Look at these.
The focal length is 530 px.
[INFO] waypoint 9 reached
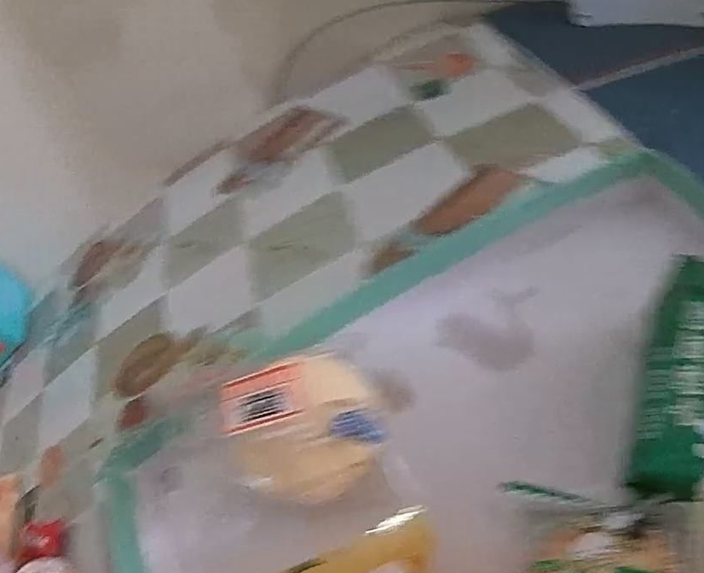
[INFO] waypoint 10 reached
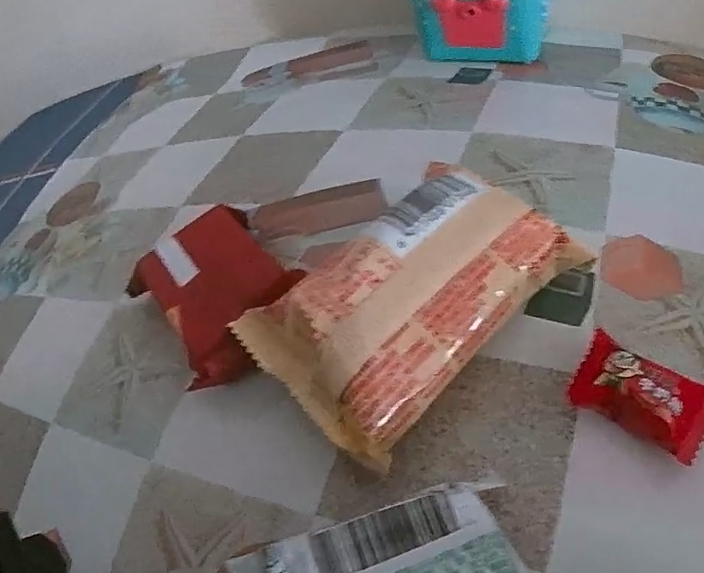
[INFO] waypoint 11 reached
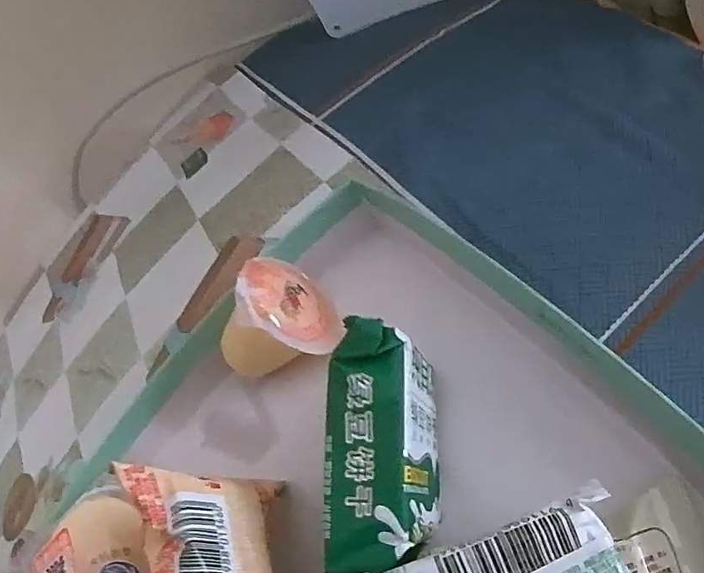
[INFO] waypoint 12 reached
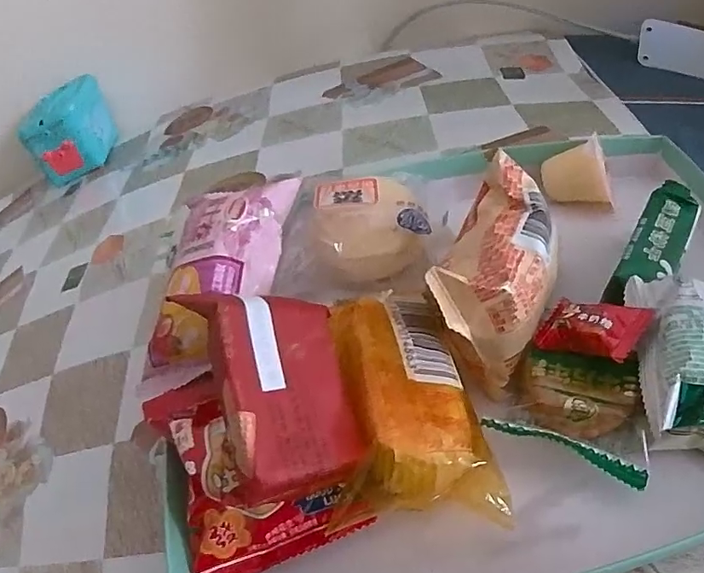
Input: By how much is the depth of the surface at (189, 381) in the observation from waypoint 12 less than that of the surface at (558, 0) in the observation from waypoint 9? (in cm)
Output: 15.4 centimeters
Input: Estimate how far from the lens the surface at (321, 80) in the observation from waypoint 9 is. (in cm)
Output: roughly 41.6 centimeters
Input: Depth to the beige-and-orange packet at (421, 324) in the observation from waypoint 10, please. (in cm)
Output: roughly 13.2 centimeters
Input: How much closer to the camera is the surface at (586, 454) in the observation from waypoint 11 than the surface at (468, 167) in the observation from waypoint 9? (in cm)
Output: 13.6 centimeters
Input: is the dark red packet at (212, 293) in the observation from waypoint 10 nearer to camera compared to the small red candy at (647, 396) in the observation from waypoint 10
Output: no
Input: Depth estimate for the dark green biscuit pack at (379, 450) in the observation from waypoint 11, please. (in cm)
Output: roughly 13.2 centimeters
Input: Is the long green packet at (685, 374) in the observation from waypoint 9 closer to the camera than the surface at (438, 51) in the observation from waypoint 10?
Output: yes
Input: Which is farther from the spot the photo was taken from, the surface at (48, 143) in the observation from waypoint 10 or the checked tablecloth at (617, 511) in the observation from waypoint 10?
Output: the surface at (48, 143) in the observation from waypoint 10
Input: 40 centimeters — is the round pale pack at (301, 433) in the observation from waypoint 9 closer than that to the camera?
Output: yes
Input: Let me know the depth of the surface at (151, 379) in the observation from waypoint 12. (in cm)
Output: roughly 21.1 centimeters
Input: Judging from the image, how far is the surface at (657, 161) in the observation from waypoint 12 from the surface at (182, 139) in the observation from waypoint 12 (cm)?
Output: roughly 39.6 centimeters
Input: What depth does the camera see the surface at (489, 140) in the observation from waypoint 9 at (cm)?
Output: roughly 29.0 centimeters
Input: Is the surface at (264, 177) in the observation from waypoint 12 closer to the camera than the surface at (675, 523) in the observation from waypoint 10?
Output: no
